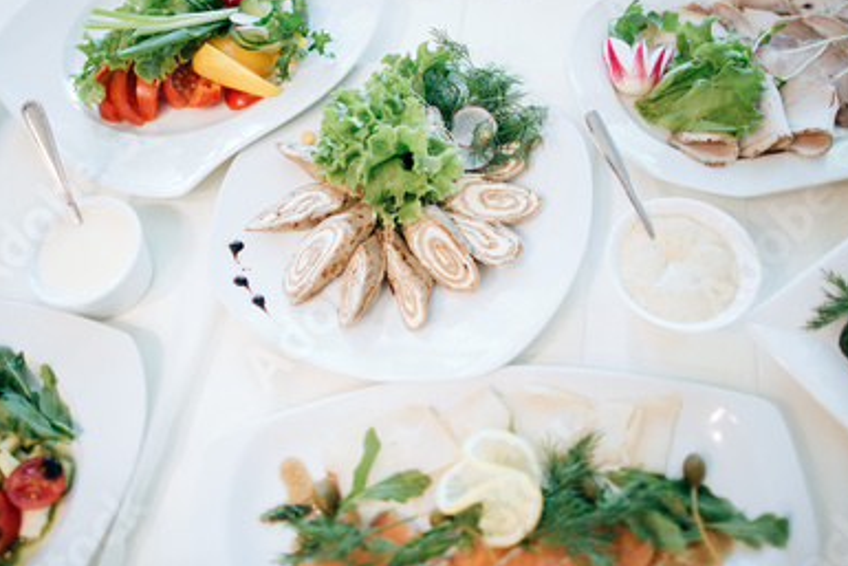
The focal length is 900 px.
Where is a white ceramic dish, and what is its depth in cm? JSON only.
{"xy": [302, 434], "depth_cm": 54.9}
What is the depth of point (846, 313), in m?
0.533
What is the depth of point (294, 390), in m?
0.589
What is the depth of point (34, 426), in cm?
55.9
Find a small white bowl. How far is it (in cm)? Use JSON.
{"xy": [716, 225], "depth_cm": 57.4}
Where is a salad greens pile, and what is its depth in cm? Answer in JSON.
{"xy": [188, 18], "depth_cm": 68.9}
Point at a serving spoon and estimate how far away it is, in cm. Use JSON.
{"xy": [615, 164], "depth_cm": 59.1}
